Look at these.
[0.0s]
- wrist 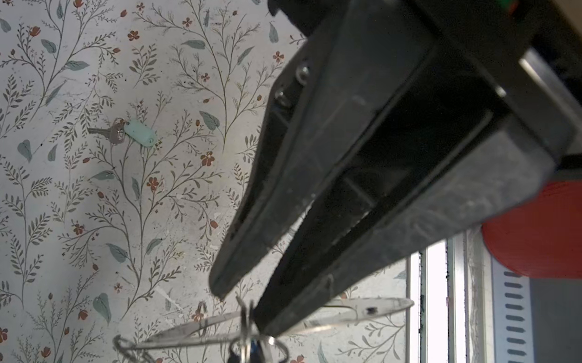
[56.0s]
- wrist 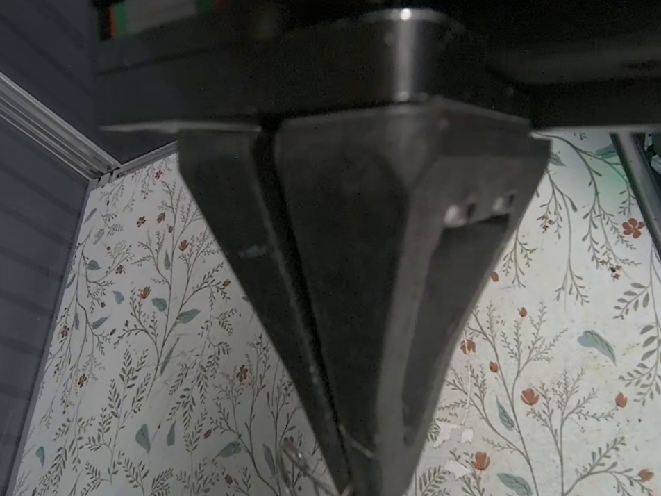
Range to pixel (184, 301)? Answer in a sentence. The distance from the camera to pixel (184, 301) is 55.4 cm.
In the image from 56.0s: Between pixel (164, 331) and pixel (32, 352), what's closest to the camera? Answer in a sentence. Comparing pixel (164, 331) with pixel (32, 352), the nearer to the camera is pixel (164, 331).
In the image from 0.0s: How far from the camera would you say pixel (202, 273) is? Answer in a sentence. The distance from the camera to pixel (202, 273) is 35.8 cm.
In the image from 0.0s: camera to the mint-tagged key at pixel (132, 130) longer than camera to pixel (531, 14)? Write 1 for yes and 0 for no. 1
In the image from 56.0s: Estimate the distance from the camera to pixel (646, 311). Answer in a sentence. Looking through the camera, pixel (646, 311) is about 33.8 cm away.
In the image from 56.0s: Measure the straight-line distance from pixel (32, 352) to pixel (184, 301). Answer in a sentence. Pixel (32, 352) and pixel (184, 301) are 28.2 cm apart.
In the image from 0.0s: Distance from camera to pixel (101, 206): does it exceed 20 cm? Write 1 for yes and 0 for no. 1
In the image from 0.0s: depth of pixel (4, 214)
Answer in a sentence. From the look of it, pixel (4, 214) is 34.8 cm from the camera.
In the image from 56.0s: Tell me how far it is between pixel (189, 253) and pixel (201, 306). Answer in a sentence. Pixel (189, 253) and pixel (201, 306) are 7.9 cm apart.
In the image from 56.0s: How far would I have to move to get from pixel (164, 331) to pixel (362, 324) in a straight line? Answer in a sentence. Pixel (362, 324) lies at a distance from pixel (164, 331) of about 52.4 cm.
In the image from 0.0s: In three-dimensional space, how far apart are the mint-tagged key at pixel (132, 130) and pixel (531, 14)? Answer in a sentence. distance from the mint-tagged key at pixel (132, 130) to pixel (531, 14) is roughly 40.7 cm
